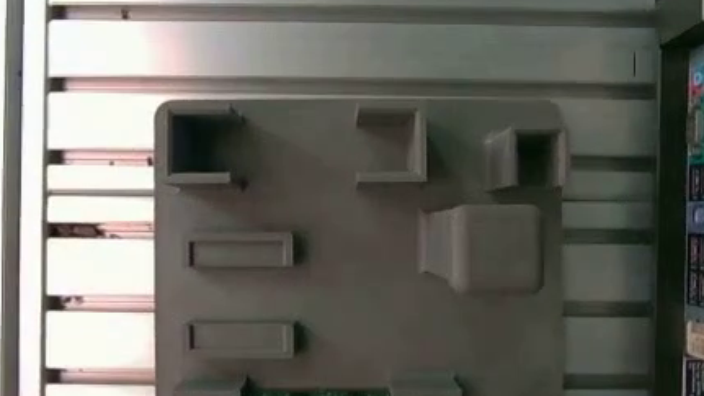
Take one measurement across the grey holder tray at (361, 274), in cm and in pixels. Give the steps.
Actual size ≈ 21.5 cm
Edge pixels: (157, 297), (561, 297)
Size in pixels = 561 − 157 = 404 px
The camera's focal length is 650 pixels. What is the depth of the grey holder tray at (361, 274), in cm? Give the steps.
Depth = focal length × actual size / size in pixels = 650 × 21.5 / 404 = 34.6 cm
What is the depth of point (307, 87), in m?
0.351
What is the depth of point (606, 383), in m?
0.352
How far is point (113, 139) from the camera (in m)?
0.352
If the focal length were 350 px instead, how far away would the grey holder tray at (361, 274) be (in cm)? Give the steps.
Depth = focal length × actual size / size in pixels = 350 × 21.5 / 404 = 18.6 cm
